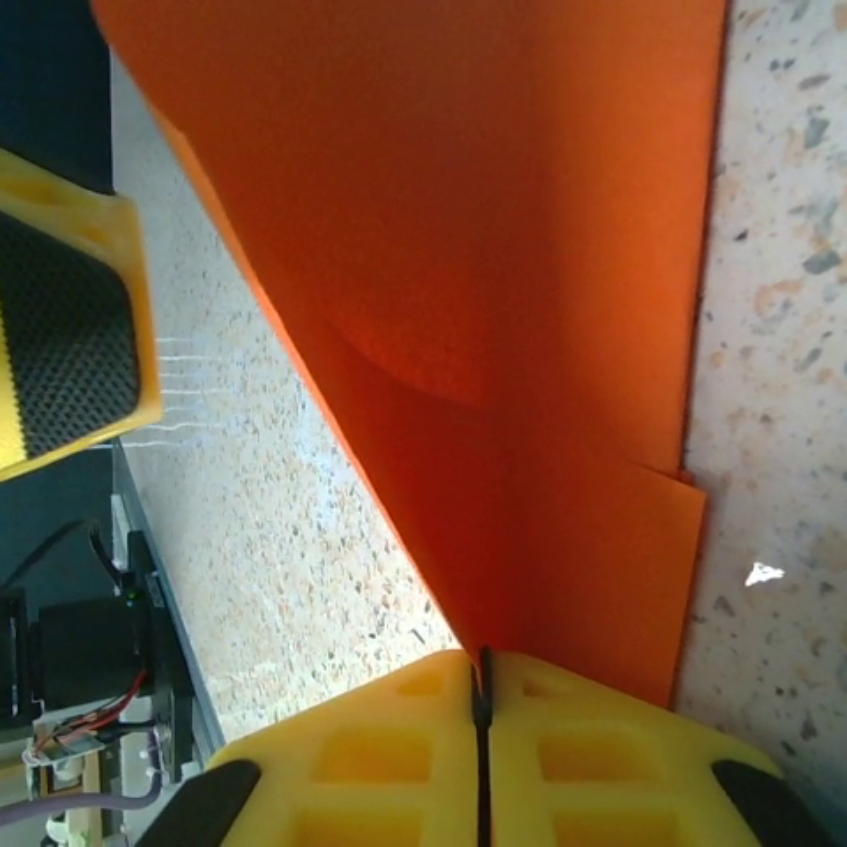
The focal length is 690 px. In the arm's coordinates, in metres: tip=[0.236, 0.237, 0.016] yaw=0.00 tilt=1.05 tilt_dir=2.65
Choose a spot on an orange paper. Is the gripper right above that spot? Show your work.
Orange paper: pixel (489, 267)
Spot straight below the gripper: (553, 668)
Error right in the image ≈ 0.006 m (measured in the arm's xy plane; from this camera angle, the point appears left of the landing spot)
Error up in the image ≈ 0.055 m
Image right, in the arm's axes = (cos(yaw), sin(yaw)) = (cos(0.00), sin(0.00)) = (1.000, 0.000)
Image up, in the arm's axes = (-sin(yaw), cos(yaw)) = (0.000, 1.000)
Move = error right × image right + error up × image up = 0.006 × (1.000, 0.000) + 0.055 × (0.000, 1.000) = (0.006, 0.055) m
Target = tip + move = (0.236, 0.237) + (0.006, 0.055) = (0.242, 0.292) m
Length of the move = √(0.006² + 0.055²) = 0.055 m
Lined up (within 0.02 m)? 0.055 ≥ 0.02, so no
